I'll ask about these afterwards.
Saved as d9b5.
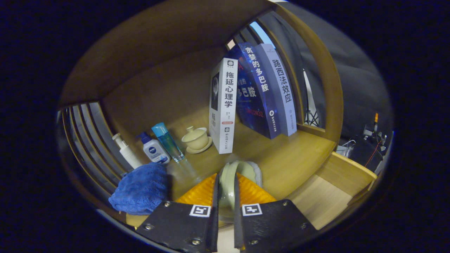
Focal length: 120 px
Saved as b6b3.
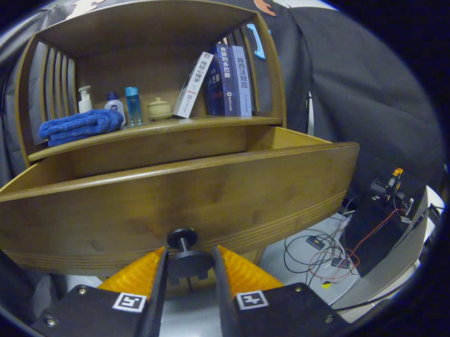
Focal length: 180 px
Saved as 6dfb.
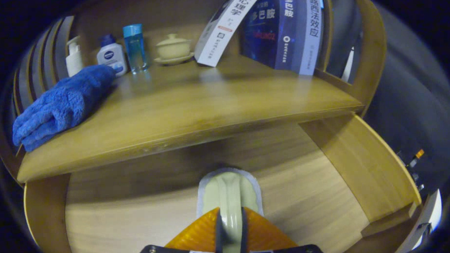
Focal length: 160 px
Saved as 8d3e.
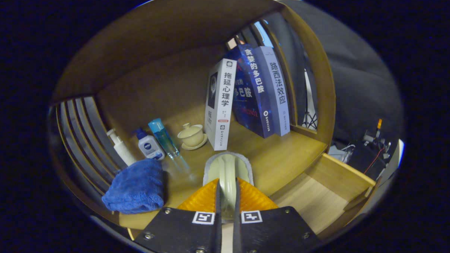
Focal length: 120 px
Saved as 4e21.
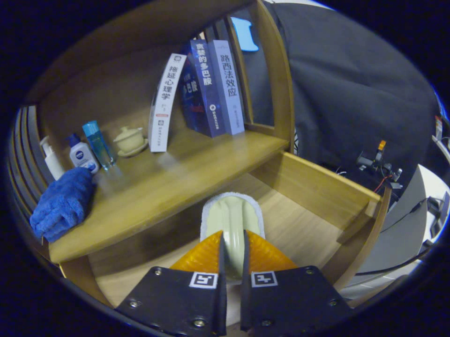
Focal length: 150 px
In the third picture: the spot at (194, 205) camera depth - 16.8 centimeters.
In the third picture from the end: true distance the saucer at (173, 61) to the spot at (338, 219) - 40.9 centimeters.
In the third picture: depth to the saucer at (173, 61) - 28.3 centimeters.
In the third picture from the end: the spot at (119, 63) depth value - 26.6 centimeters.
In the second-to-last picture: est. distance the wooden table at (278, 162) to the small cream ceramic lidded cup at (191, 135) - 22.4 centimeters.
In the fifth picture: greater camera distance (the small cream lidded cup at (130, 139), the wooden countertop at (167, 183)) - The small cream lidded cup.
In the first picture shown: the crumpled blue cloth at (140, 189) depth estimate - 14.1 centimeters.
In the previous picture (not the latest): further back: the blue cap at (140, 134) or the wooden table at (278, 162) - The blue cap.
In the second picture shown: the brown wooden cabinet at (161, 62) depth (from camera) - 50.3 centimeters.
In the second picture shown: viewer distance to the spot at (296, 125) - 99.9 centimeters.
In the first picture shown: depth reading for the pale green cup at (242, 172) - 15.2 centimeters.
